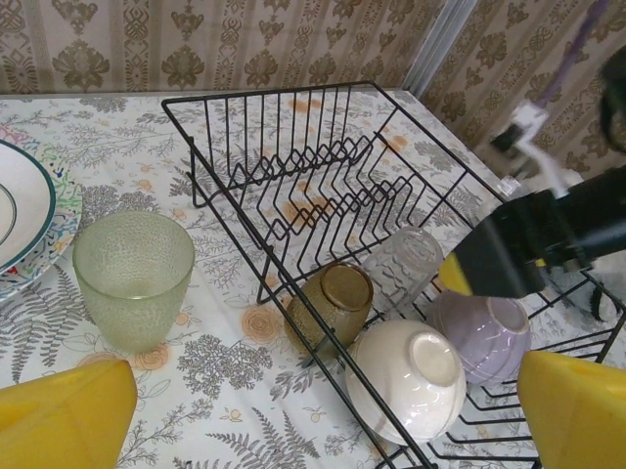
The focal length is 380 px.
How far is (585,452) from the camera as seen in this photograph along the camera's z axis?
2.81 inches

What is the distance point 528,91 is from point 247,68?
0.546 meters

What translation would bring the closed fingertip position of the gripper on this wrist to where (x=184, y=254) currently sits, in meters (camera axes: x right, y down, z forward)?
(-0.104, -0.019, 0.201)

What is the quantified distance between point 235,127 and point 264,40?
17.8cm

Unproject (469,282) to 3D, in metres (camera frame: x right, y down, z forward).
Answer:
(0.112, 0.035, 0.278)

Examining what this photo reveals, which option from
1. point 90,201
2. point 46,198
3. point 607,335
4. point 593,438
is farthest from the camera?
point 607,335

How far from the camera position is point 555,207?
262mm

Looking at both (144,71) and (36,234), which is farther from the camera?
(144,71)

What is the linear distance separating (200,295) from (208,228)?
92 mm

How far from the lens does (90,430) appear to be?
7.8cm

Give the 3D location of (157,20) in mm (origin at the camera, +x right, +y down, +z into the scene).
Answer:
(-222, -301, 527)

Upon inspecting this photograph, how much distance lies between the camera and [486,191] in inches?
28.32

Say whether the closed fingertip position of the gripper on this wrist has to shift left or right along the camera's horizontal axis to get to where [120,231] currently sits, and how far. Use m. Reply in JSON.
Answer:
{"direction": "left", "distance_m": 0.150}

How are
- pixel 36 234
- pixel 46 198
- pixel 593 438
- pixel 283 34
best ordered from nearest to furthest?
1. pixel 593 438
2. pixel 36 234
3. pixel 46 198
4. pixel 283 34

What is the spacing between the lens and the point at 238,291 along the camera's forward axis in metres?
0.406

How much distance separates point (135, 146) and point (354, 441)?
1.411 ft

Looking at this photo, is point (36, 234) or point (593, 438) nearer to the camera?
point (593, 438)

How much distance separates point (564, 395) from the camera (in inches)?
3.00

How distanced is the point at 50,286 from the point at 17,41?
13.07 inches

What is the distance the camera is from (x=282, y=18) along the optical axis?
24.69 inches

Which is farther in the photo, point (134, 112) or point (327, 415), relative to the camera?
point (134, 112)

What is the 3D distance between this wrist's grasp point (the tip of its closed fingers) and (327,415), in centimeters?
29.3

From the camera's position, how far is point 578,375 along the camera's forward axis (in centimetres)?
7.6

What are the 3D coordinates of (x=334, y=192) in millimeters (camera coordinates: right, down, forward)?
(26, -62, 564)

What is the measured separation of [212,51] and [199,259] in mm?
375

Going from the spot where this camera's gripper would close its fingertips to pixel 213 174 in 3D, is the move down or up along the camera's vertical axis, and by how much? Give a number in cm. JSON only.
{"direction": "up", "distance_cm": 8.9}

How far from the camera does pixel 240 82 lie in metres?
0.678
